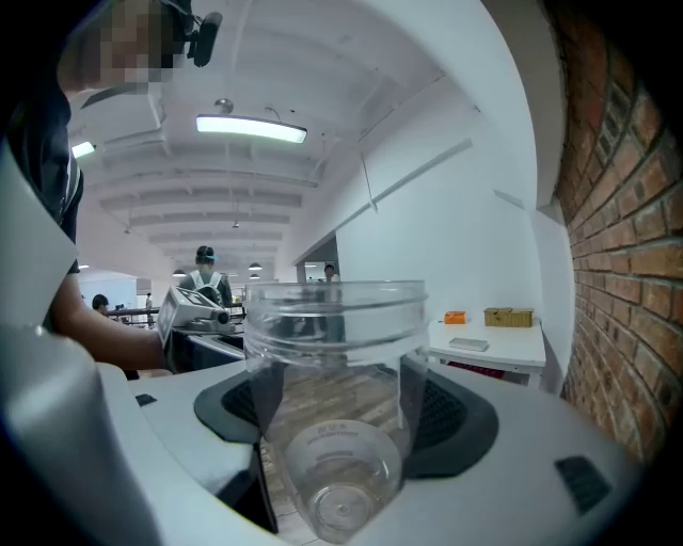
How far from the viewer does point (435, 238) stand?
1.242 m

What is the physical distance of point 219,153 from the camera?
1967 millimetres

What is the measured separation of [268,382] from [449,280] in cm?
141.7

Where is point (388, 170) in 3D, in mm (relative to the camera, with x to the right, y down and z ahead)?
(514, -1144, 1543)

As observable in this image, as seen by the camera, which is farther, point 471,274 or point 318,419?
point 471,274

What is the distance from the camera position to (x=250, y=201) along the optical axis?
3.426 metres

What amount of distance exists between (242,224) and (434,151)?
5.380 metres

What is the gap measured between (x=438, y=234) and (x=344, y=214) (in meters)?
1.488

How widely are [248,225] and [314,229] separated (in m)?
2.865

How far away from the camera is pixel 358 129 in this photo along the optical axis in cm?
178.9

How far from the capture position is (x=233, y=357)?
4.73 inches

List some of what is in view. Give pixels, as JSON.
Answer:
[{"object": "ceiling strip light", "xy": [251, 128]}, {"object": "clear cup", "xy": [331, 351]}]

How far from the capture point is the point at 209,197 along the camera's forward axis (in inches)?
117.11

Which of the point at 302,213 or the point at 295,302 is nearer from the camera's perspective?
the point at 295,302

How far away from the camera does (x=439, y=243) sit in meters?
1.223

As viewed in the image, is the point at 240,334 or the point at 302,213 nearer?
the point at 240,334

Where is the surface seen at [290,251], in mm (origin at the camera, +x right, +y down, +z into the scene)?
(-1694, -784, 5185)

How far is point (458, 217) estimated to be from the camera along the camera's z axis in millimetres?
1053
